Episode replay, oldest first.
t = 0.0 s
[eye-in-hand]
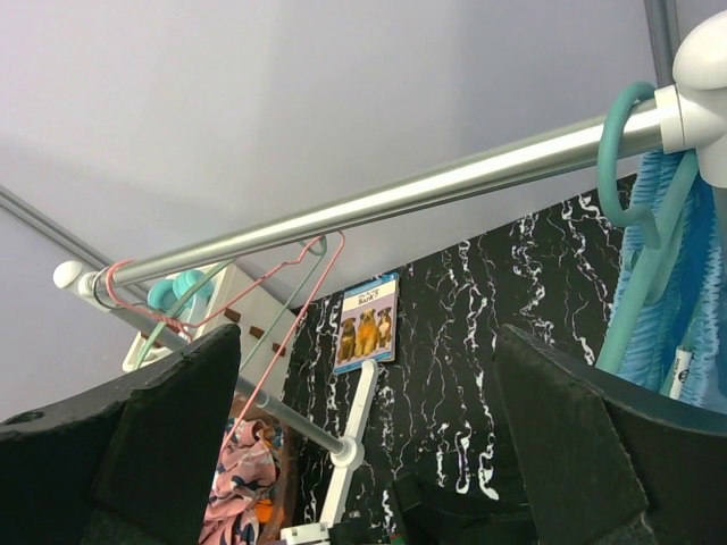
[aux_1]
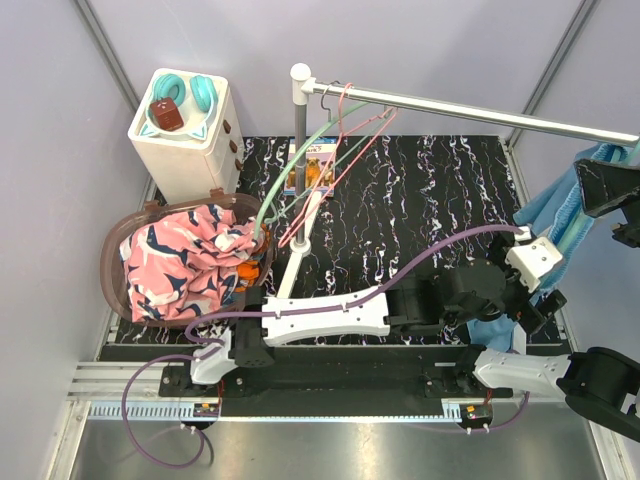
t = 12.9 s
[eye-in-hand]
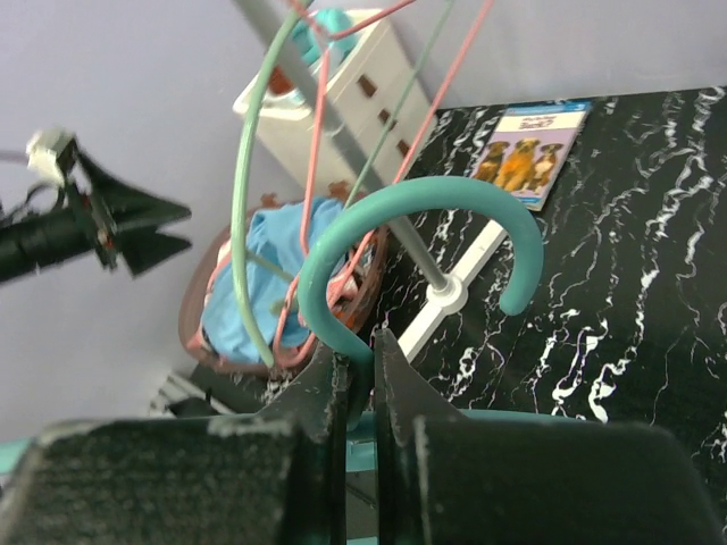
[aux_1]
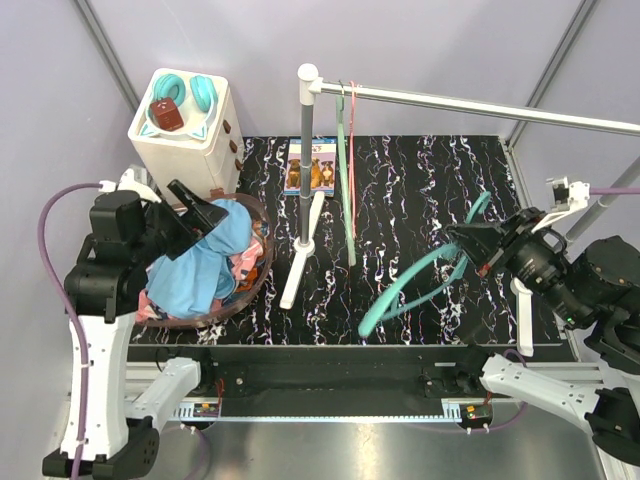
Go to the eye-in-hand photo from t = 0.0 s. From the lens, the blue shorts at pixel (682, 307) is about 0.278 meters away.
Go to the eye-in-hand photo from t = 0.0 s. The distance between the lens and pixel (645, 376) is 0.268 meters.
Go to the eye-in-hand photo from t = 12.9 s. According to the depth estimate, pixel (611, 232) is 0.614 meters from the camera.
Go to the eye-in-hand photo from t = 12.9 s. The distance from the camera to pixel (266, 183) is 1.020 meters.
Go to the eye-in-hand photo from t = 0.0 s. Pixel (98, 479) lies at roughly 0.073 meters from the camera.
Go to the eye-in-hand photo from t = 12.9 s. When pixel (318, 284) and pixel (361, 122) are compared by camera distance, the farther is pixel (361, 122).
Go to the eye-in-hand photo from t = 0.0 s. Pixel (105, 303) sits 0.459 meters from the camera.
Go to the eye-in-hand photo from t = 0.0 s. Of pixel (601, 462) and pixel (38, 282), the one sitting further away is pixel (38, 282).
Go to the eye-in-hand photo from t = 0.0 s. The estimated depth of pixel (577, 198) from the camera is 0.884 meters.
